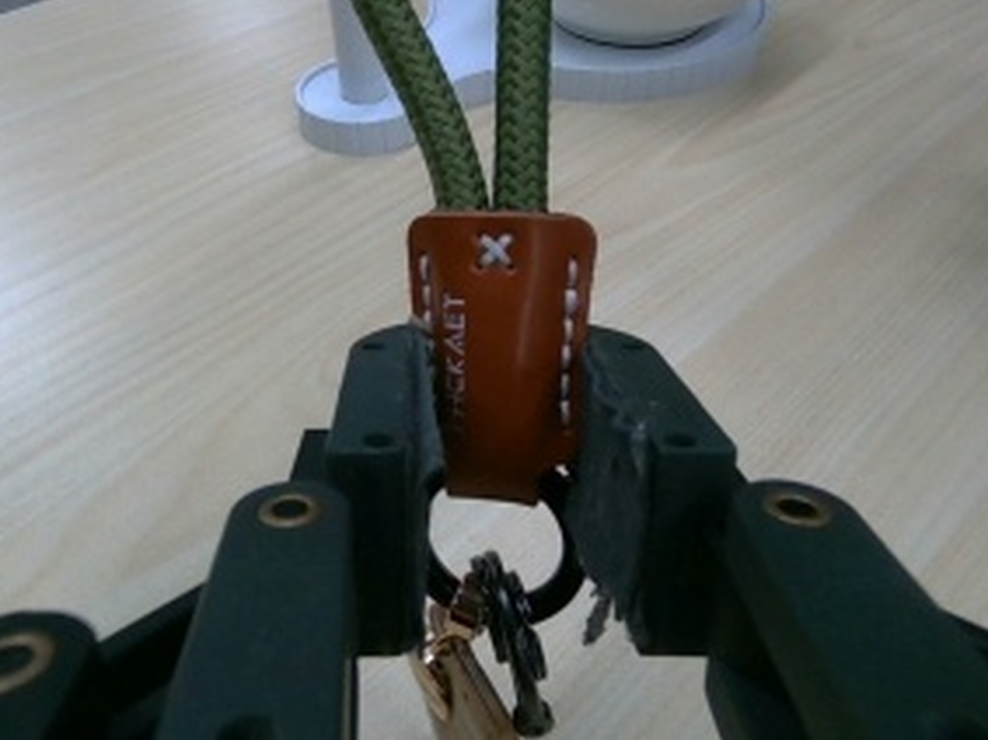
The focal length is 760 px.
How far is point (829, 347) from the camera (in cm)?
24.0
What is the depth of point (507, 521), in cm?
20.0
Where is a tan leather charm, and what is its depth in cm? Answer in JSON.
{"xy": [500, 263], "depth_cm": 8.8}
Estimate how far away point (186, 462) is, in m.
0.215
